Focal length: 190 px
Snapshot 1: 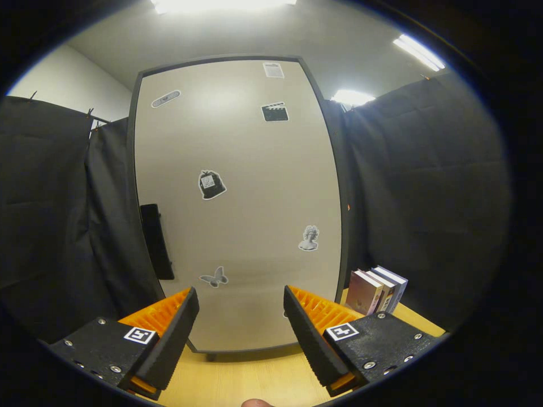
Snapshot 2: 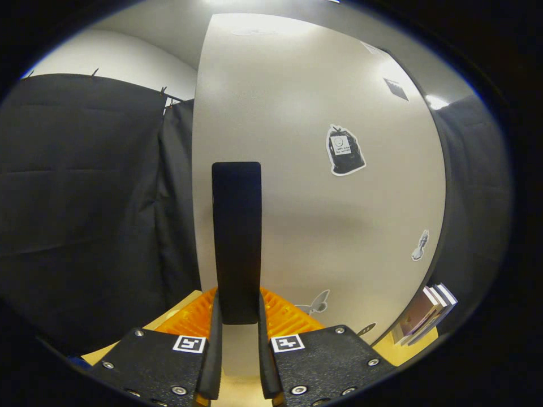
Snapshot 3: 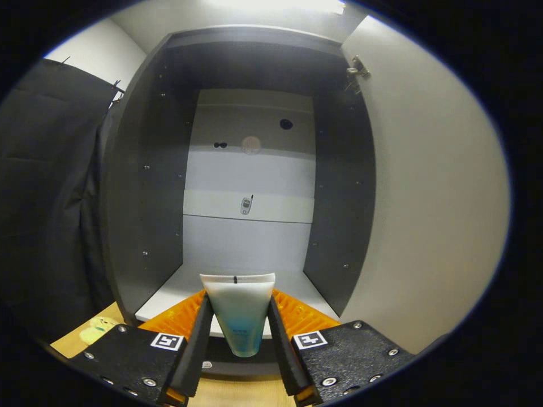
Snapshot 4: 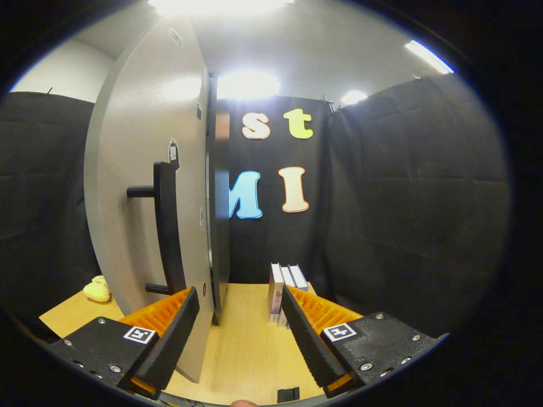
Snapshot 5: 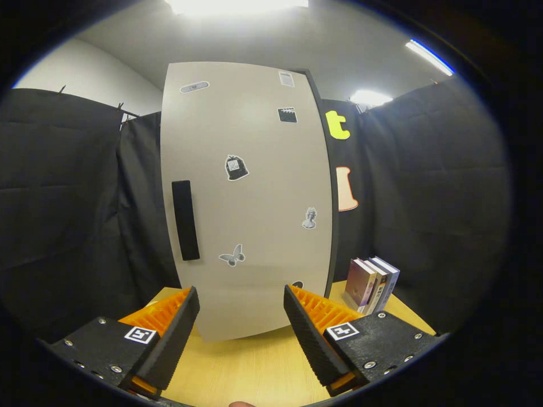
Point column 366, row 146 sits 1170 mm from the camera.
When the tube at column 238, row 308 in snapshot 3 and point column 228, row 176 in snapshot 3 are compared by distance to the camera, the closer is the tube at column 238, row 308 in snapshot 3.
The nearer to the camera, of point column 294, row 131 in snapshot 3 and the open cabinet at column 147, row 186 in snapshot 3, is the open cabinet at column 147, row 186 in snapshot 3.
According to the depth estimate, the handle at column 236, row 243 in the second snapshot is 122 mm from the camera.
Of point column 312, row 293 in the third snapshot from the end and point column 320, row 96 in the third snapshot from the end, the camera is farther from point column 320, row 96 in the third snapshot from the end.
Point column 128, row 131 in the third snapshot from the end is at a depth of 178 mm.
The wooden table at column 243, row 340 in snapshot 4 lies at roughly 449 mm from the camera.
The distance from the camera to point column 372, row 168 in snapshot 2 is 170 mm.
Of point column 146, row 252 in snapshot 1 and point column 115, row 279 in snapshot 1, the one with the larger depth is point column 115, row 279 in snapshot 1.
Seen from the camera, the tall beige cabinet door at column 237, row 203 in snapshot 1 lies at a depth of 298 mm.
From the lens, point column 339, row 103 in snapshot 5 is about 1174 mm away.
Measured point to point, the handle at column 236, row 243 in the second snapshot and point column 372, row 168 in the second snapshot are 157 mm apart.
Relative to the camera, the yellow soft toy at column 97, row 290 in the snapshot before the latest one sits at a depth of 419 mm.
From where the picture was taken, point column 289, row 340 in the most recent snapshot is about 454 mm away.
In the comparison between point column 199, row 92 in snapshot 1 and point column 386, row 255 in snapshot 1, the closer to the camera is point column 199, row 92 in snapshot 1.
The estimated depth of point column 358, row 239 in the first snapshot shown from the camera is 1013 mm.
